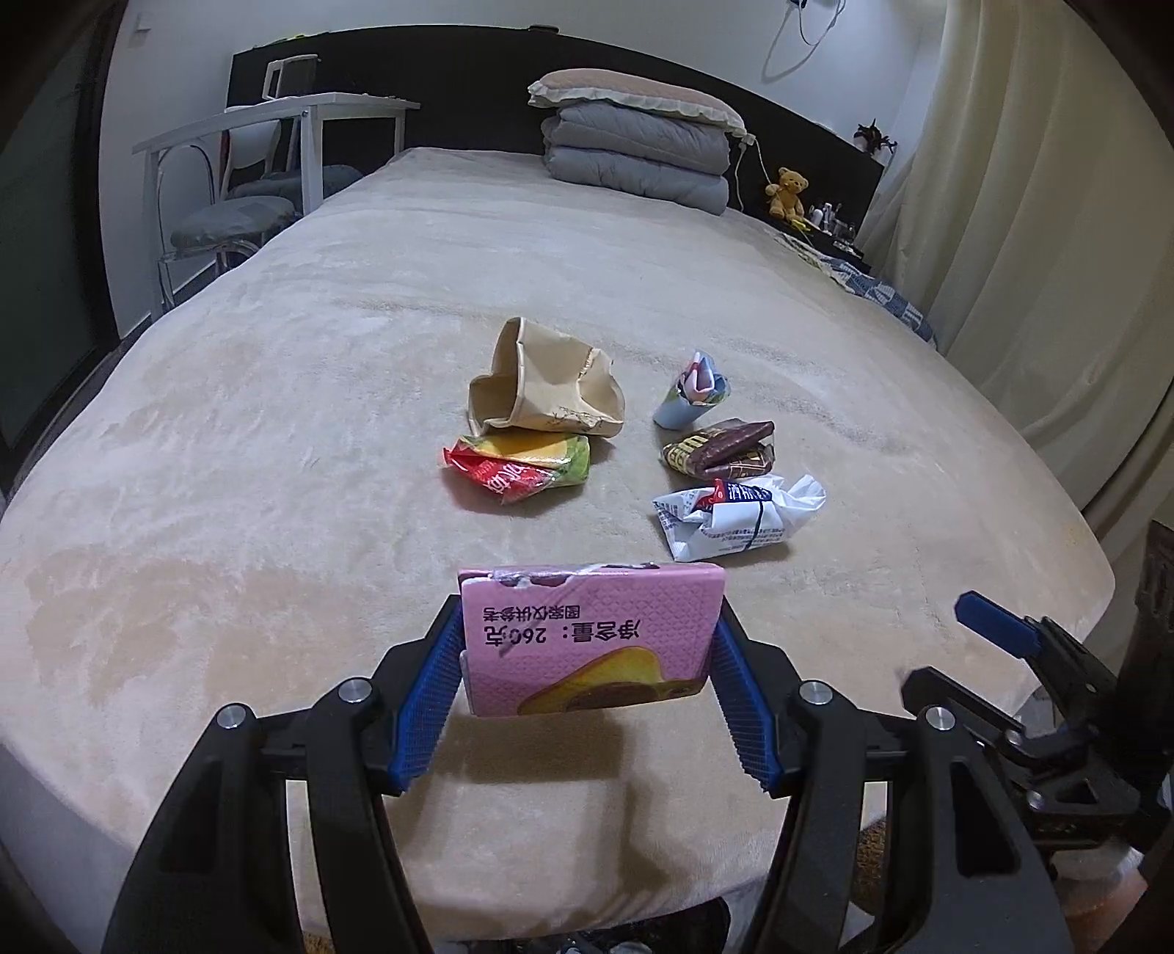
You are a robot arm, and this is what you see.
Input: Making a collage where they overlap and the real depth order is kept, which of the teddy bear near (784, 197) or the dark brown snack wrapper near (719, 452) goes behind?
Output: The teddy bear.
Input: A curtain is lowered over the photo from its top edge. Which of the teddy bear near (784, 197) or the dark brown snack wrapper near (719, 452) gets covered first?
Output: The teddy bear.
